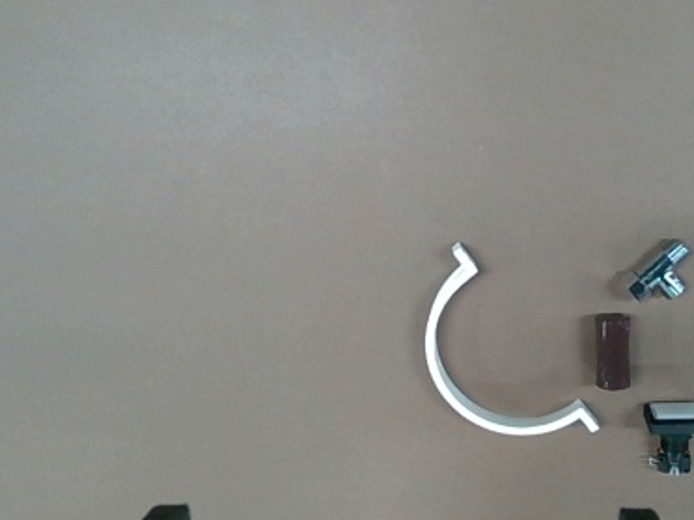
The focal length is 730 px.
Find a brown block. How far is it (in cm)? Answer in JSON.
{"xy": [612, 351], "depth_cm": 61.2}
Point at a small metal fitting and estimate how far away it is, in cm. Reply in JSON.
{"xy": [657, 273], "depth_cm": 60.3}
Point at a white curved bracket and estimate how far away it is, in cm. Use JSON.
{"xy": [456, 397], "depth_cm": 63.0}
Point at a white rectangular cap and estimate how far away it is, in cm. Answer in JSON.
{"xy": [676, 425], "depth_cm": 61.2}
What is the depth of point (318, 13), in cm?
59.8
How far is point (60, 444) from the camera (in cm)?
68.9
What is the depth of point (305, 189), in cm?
62.6
